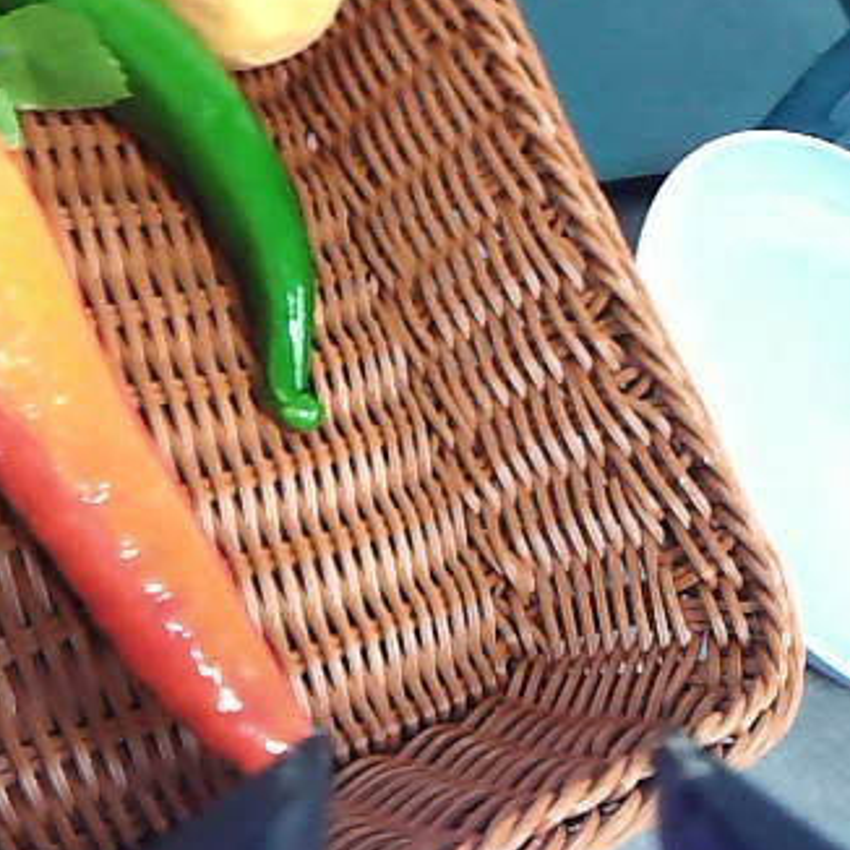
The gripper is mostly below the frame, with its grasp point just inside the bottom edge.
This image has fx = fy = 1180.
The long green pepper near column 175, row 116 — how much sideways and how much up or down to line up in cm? Left by 7.1 centimeters, then up by 6.5 centimeters.
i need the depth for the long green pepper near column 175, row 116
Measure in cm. 26.2 centimeters.
